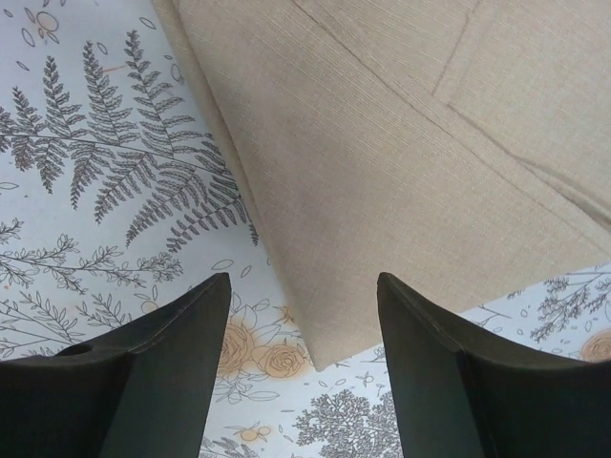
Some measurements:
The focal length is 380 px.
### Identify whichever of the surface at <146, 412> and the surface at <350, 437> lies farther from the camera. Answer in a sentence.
I'd go with the surface at <350, 437>.

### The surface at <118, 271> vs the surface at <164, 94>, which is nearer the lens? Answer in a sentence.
The surface at <164, 94> is closest.

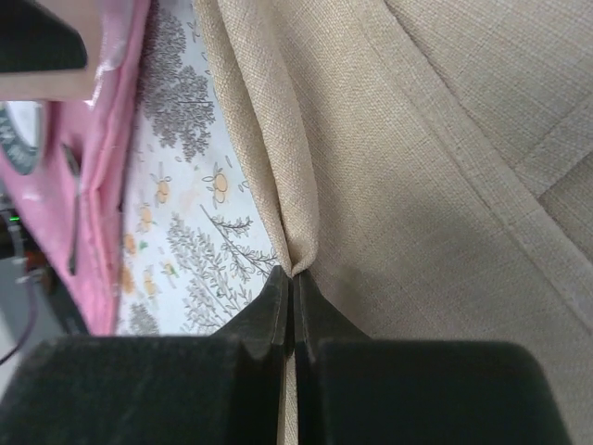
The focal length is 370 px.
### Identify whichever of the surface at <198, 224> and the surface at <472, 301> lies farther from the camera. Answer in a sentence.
I'd go with the surface at <198, 224>.

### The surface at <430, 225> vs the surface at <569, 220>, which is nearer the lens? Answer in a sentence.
The surface at <569, 220> is closest.

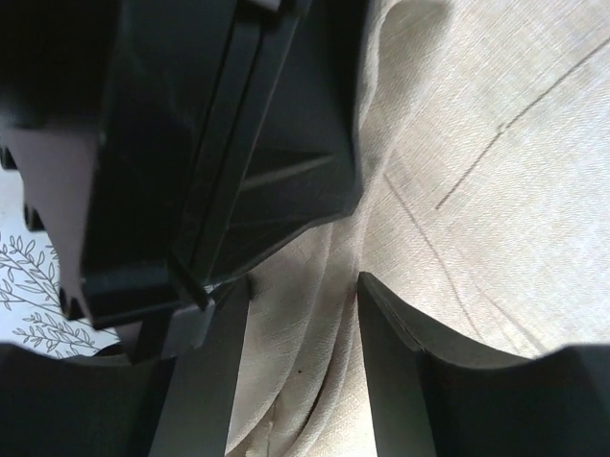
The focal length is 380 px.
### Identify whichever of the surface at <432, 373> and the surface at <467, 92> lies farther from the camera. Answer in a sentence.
I'd go with the surface at <467, 92>.

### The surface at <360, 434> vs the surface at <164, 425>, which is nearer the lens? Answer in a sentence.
The surface at <164, 425> is closest.

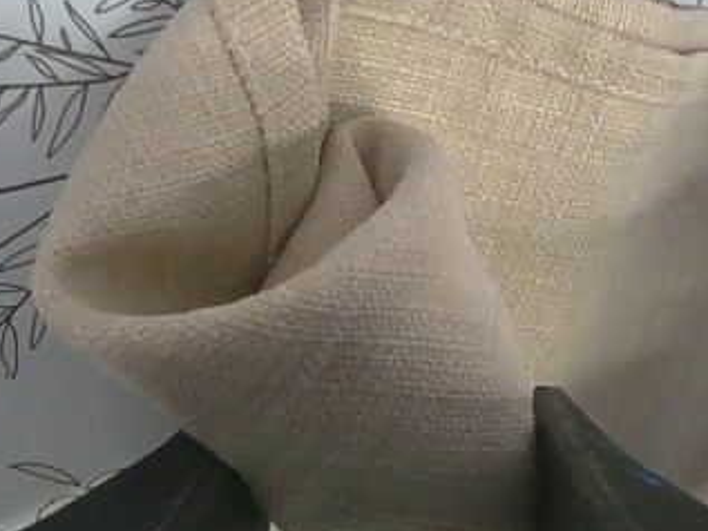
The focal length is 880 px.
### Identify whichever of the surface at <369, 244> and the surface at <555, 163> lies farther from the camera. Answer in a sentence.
I'd go with the surface at <555, 163>.

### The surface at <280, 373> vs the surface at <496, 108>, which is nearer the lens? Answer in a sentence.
The surface at <280, 373> is closest.

